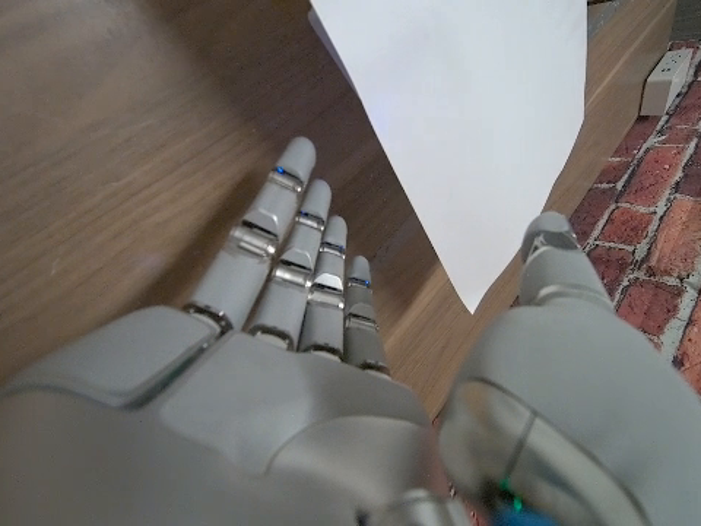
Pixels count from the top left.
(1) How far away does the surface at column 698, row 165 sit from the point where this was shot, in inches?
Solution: 21.4 in
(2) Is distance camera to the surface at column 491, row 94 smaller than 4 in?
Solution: no
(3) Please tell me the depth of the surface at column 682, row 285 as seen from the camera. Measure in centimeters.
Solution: 41.2 cm
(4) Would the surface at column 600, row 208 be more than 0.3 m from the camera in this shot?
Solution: yes
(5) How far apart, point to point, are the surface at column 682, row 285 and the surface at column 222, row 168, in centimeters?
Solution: 56.9 cm
